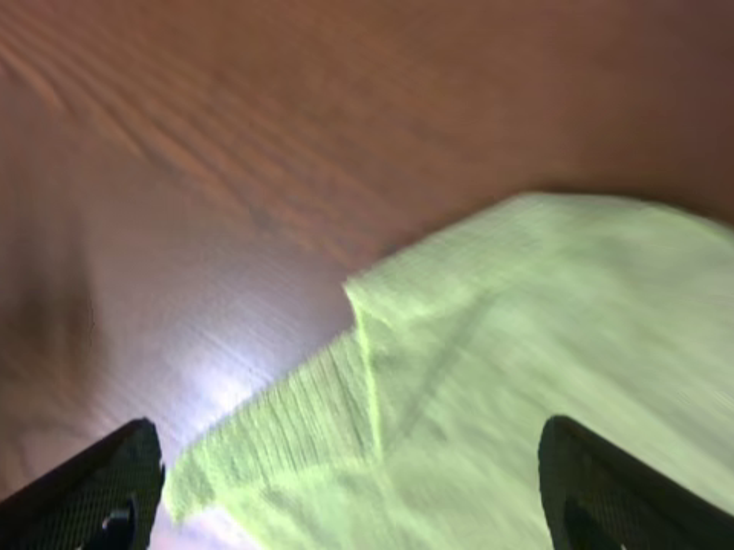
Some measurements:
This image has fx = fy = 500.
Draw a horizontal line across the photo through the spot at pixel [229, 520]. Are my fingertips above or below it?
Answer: Above.
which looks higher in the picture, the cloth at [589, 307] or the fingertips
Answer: The cloth at [589, 307].
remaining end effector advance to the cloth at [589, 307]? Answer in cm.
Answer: Approx. 15.5 centimeters.
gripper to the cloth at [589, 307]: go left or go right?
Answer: Right.
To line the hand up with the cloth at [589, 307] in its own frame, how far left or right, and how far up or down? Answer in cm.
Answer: 12.7 centimeters right, then 5.2 centimeters down.
